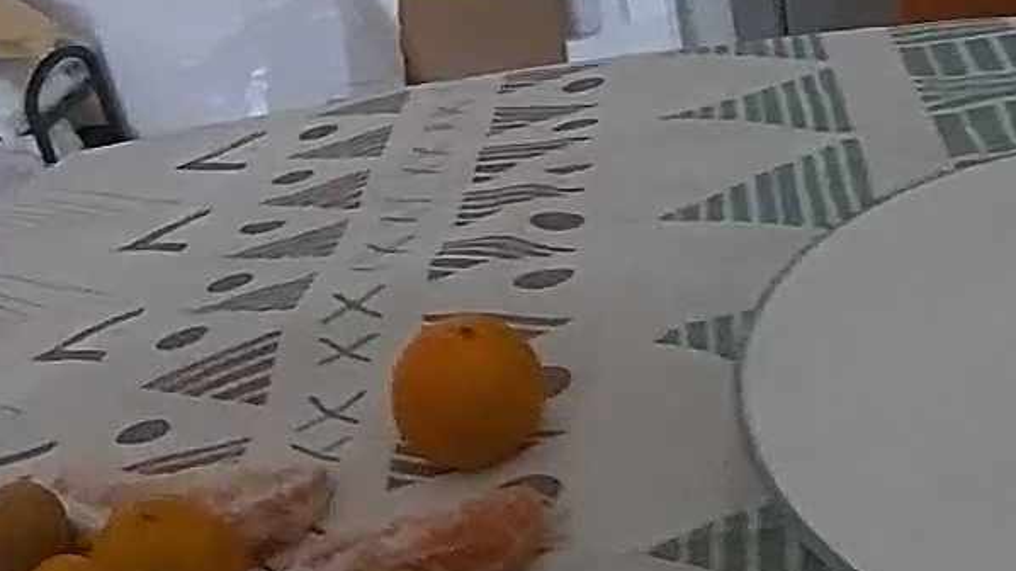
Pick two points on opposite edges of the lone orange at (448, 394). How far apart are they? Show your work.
Physical size ~ 4.5 cm
Endpoints: (390, 398), (556, 388)
Apparent size = sqrt((556 - 390)**2 + (398 - 388)**2) = 166 px
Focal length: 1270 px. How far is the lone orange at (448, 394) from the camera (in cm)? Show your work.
Depth = focal length * physical size / apparent size = 1270 * 4.5 / 166 = 34.4 cm
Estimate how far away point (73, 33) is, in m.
1.982
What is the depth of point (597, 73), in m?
0.576
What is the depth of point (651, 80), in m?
0.553
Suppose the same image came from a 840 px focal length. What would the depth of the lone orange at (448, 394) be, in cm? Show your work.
Depth = focal length * physical size / apparent size = 840 * 4.5 / 166 = 22.8 cm
